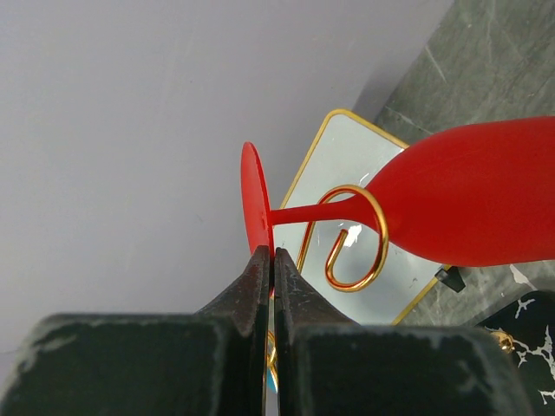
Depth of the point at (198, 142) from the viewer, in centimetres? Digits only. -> 43.7
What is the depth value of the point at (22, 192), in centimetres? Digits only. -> 39.7
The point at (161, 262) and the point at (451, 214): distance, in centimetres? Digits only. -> 50.5
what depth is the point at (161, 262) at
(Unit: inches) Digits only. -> 22.6
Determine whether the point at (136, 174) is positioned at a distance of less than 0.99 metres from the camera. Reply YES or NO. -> YES.
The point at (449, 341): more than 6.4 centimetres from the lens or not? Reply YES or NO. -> NO.
